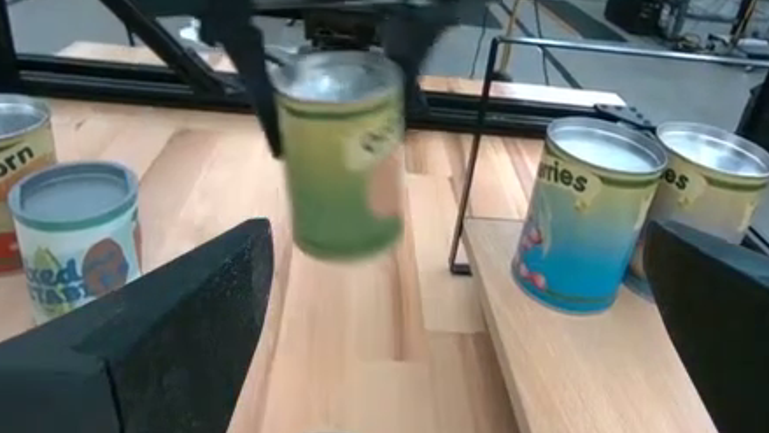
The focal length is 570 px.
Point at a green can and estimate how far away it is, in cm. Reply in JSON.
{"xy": [358, 114], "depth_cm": 25.3}
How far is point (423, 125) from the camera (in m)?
0.641
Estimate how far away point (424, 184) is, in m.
0.536
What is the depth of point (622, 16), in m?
4.307
